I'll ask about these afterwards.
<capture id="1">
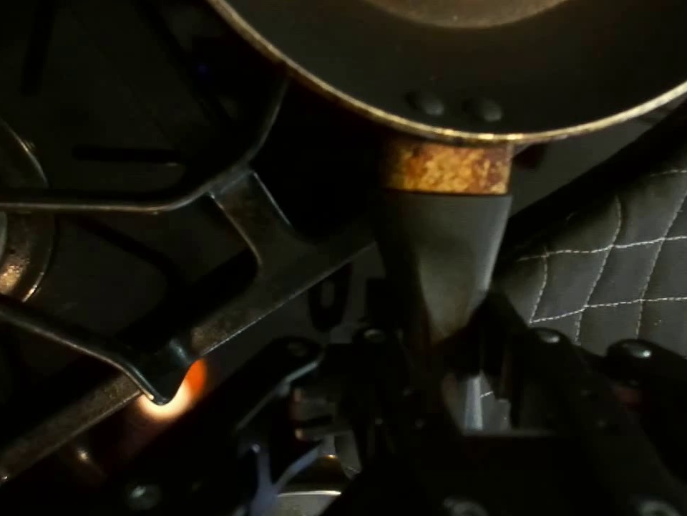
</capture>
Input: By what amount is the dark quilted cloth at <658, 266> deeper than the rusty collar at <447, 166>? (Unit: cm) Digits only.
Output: 12
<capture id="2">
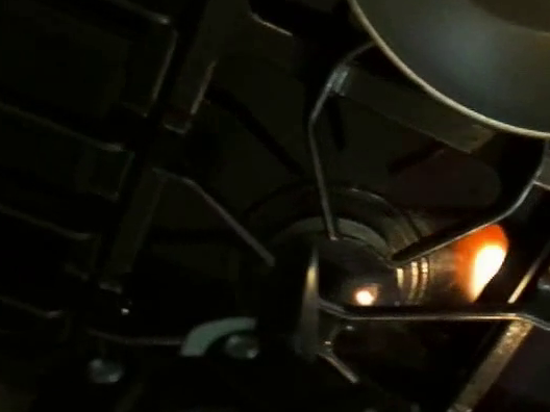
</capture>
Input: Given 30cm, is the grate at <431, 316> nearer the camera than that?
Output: no
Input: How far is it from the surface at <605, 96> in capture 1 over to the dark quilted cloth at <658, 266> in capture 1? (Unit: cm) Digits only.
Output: 14
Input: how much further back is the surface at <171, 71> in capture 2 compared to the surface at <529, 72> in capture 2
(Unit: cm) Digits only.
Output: 7
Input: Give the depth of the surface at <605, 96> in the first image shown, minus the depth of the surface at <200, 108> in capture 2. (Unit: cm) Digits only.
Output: -23
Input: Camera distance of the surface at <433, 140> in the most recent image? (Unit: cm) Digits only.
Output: 38
